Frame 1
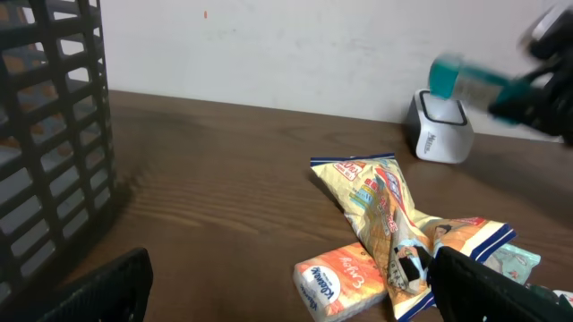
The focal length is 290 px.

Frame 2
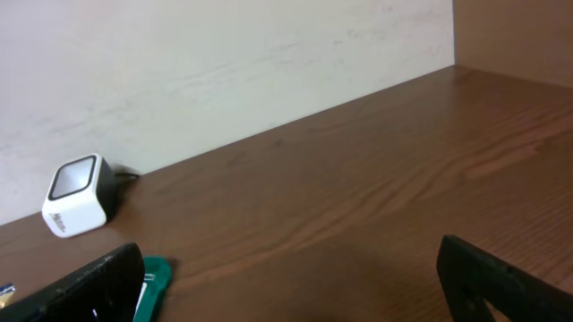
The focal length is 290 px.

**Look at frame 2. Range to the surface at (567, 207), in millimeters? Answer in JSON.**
{"answer_mm": 272}

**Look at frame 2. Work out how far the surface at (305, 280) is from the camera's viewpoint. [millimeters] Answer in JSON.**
{"answer_mm": 284}

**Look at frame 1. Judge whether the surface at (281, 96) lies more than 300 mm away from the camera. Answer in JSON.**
{"answer": true}

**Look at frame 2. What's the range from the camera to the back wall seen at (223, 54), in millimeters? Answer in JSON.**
{"answer_mm": 521}

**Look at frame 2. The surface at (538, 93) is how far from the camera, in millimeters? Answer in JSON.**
{"answer_mm": 451}

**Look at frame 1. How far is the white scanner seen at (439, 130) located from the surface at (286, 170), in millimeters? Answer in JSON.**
{"answer_mm": 252}

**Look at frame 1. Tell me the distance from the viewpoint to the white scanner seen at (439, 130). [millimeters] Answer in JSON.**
{"answer_mm": 457}

